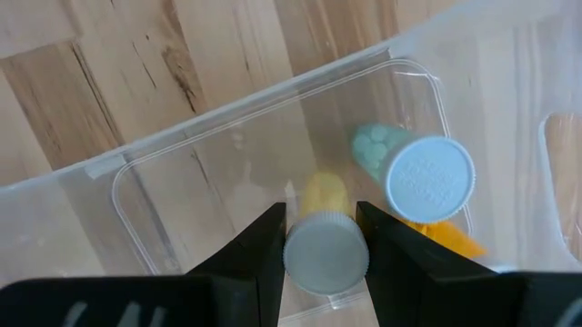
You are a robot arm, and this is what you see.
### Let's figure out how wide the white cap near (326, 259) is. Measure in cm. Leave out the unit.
2.4

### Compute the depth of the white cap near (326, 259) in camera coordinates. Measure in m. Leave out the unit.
0.086

